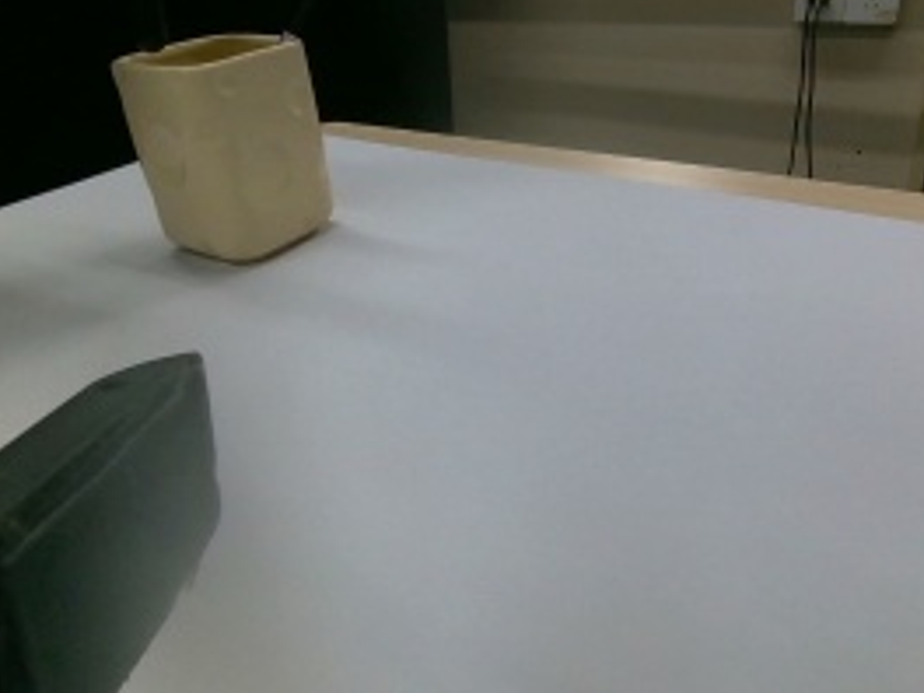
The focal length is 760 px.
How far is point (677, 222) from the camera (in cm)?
42.6
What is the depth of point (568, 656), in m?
0.193
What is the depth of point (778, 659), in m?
0.187
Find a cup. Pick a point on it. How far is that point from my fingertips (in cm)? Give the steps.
Where the fingertips would meet: at (573, 372), depth ≈ 11.2 cm
Cup: at (218, 92), depth ≈ 37.5 cm
Ahead = object depth − fingertip depth = 37.5 − 11.2 = 26.3 cm
Right of the fingertips ≈ -15.4 cm
Down from the fingertips ≈ -12.3 cm
Straight-line distance = √(ahead² + right² + down²) = √(26.3² + (-15.4)² + (-12.3)²) = 32.9 cm
